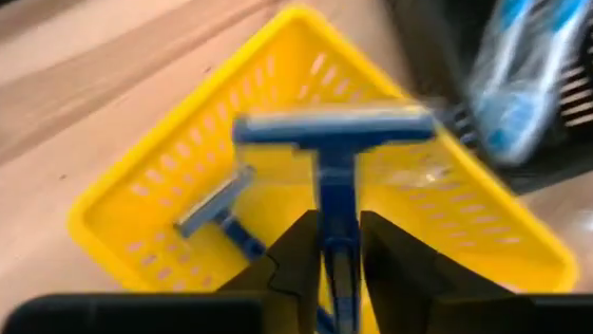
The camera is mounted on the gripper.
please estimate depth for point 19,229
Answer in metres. Point 19,229 is at a depth of 0.157 metres.
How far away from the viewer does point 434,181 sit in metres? Relative to the camera, point 434,181 sits at a depth of 0.150 metres.
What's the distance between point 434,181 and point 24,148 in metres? A string stretched from point 434,181 to point 24,148 would measure 0.189 metres.
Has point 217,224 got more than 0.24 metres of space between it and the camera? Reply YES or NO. NO
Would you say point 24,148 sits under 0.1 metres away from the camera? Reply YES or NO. NO
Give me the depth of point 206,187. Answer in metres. The estimated depth of point 206,187 from the camera is 0.159 metres.
